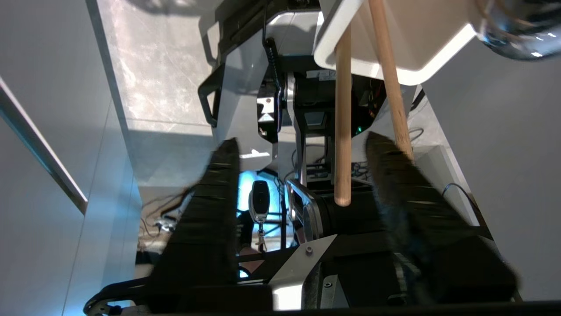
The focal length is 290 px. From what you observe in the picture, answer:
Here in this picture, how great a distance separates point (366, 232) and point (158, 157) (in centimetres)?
101.2

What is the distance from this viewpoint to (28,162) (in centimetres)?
41.1

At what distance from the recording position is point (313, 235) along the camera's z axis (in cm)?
49.5

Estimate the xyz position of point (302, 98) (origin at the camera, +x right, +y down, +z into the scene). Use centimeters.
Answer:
(5.5, -15.2, 69.2)

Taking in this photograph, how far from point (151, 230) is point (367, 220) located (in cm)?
178.1

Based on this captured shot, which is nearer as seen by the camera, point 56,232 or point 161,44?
point 56,232

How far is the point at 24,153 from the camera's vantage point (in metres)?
0.400

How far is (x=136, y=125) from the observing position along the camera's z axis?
3.329 ft

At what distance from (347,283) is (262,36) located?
42.9cm

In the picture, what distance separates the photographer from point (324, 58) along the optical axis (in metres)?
0.153

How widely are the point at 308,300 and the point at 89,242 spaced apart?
0.586 meters

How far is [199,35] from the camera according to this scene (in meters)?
0.753

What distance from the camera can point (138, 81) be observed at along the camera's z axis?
33.54 inches

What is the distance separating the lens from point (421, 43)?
164 millimetres

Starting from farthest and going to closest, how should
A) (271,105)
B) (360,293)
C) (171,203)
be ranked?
(171,203), (271,105), (360,293)

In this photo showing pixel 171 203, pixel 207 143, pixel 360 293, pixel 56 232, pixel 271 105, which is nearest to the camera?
pixel 360 293

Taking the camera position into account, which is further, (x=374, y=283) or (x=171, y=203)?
(x=171, y=203)

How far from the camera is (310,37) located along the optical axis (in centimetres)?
52.7

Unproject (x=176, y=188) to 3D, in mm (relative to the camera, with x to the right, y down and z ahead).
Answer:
(-524, 139, 1453)

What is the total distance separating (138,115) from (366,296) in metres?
0.915

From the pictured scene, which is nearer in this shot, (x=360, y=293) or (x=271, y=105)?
(x=360, y=293)

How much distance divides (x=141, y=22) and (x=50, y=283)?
599 millimetres

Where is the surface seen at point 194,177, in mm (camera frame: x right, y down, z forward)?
(-409, 74, 1377)
